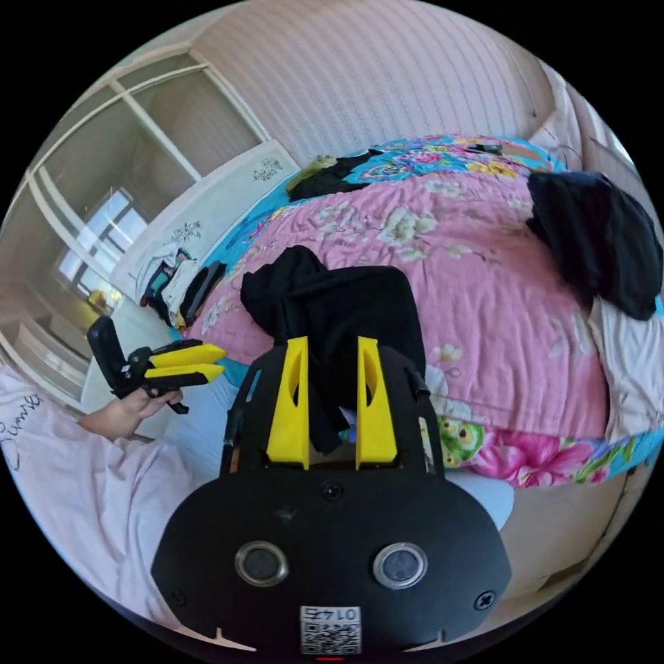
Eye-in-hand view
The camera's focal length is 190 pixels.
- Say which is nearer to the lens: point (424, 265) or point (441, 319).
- point (441, 319)
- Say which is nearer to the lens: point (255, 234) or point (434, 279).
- point (434, 279)
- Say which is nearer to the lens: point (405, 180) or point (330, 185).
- point (405, 180)
